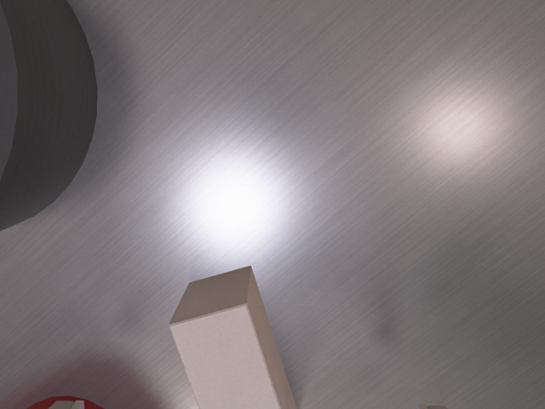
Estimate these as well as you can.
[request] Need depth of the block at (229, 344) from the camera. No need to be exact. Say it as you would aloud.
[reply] Five inches.
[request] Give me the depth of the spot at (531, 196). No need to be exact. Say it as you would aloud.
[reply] Six inches.
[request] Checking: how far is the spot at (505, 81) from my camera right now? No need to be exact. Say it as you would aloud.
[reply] Six inches.
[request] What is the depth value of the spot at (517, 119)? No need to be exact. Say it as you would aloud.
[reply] Six inches.
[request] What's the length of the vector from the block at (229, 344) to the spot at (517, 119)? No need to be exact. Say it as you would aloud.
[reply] Five inches.
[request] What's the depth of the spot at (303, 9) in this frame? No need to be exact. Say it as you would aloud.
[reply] Six inches.
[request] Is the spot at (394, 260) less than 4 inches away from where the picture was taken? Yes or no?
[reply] No.
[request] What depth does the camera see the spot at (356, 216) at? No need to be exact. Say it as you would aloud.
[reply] Six inches.
